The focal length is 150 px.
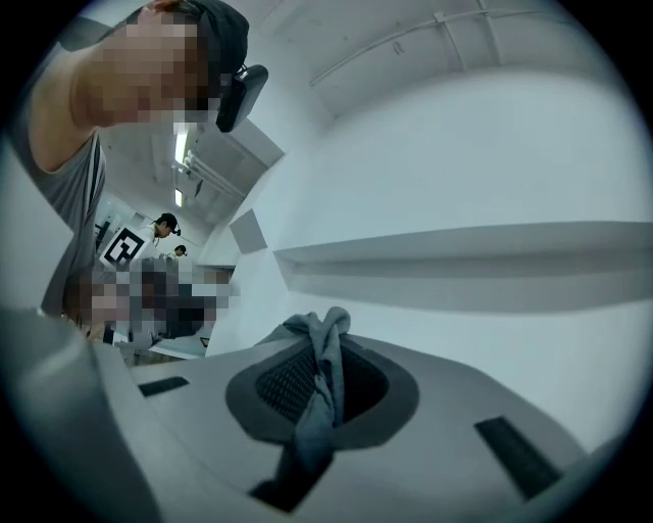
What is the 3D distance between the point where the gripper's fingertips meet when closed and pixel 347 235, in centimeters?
35.9

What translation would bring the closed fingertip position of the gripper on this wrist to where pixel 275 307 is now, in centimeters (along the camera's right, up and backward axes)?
(-23.9, -16.6, -59.4)

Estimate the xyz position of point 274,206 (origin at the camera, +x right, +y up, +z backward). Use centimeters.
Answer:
(-26.0, 27.1, -71.6)

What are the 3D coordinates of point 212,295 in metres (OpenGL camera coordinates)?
(-0.155, -0.045, -0.178)

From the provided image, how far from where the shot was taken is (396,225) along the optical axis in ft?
1.139

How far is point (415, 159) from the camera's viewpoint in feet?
1.275

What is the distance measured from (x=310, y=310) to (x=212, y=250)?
2.547 metres

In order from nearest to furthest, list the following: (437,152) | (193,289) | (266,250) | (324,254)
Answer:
1. (193,289)
2. (437,152)
3. (324,254)
4. (266,250)

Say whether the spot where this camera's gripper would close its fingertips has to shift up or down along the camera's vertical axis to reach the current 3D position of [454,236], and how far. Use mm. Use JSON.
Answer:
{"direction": "up", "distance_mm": 108}

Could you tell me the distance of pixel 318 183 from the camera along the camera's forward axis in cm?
71.0

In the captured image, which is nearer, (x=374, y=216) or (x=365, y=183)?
(x=374, y=216)

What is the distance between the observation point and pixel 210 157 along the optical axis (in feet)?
6.443

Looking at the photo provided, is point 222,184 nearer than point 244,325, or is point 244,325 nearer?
point 244,325

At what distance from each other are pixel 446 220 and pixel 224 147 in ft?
9.401

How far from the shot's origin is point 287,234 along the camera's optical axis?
67.5 cm

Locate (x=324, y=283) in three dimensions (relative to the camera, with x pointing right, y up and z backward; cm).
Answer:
(-1.2, -8.8, -62.8)

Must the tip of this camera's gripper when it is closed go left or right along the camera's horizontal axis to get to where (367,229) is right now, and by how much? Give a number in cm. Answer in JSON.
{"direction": "right", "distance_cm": 11.3}

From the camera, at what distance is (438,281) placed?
14.66 inches

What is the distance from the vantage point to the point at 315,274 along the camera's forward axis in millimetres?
685

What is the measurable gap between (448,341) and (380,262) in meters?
0.311

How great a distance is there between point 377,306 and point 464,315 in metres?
0.245

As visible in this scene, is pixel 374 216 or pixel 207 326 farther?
pixel 207 326

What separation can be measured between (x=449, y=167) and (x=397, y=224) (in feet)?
0.732

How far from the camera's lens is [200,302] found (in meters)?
0.166

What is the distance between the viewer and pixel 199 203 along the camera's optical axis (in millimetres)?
3301

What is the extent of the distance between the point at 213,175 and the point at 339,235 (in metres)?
2.681

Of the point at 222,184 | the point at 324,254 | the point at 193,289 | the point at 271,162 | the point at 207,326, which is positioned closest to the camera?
the point at 193,289
